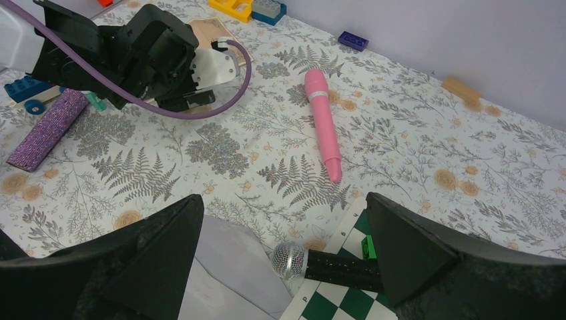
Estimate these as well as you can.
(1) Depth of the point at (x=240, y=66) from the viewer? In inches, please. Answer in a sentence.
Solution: In this image, the depth of the point at (x=240, y=66) is roughly 24.4 inches.
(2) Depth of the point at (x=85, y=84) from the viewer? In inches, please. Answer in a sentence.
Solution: In this image, the depth of the point at (x=85, y=84) is roughly 12.8 inches.
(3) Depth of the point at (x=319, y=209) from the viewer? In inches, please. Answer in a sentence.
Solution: In this image, the depth of the point at (x=319, y=209) is roughly 18.2 inches.
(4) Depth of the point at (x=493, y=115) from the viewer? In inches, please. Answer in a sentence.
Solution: In this image, the depth of the point at (x=493, y=115) is roughly 22.4 inches.
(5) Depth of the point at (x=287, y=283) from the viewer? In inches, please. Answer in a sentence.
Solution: In this image, the depth of the point at (x=287, y=283) is roughly 16.0 inches.
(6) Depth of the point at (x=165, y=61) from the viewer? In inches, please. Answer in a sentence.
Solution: In this image, the depth of the point at (x=165, y=61) is roughly 13.9 inches.
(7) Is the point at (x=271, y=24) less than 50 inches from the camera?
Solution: Yes
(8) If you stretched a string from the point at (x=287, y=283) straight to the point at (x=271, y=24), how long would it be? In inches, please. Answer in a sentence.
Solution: Taking depth into account, the point at (x=287, y=283) and the point at (x=271, y=24) are 23.1 inches apart.
